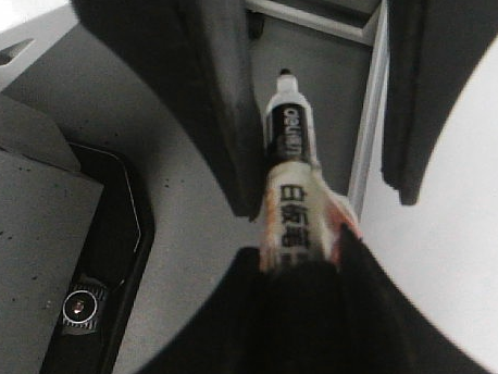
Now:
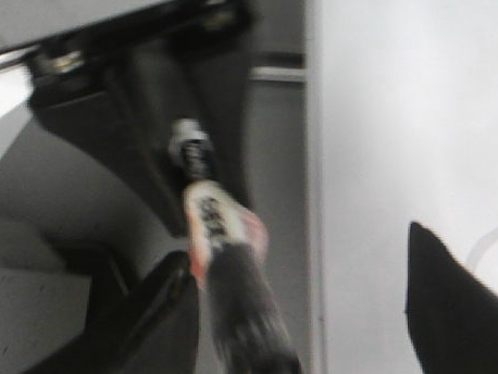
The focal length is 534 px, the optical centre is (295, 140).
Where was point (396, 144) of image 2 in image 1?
[468, 138]
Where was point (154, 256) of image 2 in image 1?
[168, 178]
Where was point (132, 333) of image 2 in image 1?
on the gripper
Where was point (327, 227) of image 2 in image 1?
[367, 205]
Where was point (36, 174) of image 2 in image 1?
[67, 68]
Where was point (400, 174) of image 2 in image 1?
[466, 172]
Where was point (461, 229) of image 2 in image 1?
out of view
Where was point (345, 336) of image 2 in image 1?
hidden
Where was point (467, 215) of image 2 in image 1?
out of view
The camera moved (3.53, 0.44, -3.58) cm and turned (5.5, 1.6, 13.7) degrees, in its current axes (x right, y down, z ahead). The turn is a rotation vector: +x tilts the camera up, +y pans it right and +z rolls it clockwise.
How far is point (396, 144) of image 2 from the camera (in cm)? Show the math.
Match in image 1: (468, 138)
Lens distortion: small
Without the rotation = (468, 138) rotated by (-5.5, -1.6, -13.7) degrees = (453, 150)
Shift in x = 453 - 396 = 57 px
Pixels from centre = 453 - 295 = 158 px
Depth = (focal length * move right - pixels from centre * move ahead) / shift = (534 * 3.53 - 158 * (-3.58)) / 57 = (1885.02 - (-565.64)) / 57 = 2450.66 / 57 = 43.0 cm
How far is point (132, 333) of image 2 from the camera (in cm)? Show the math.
Match in image 1: it moves with the camera, so can't triangulate
Depth by eye ~ 8.0 cm
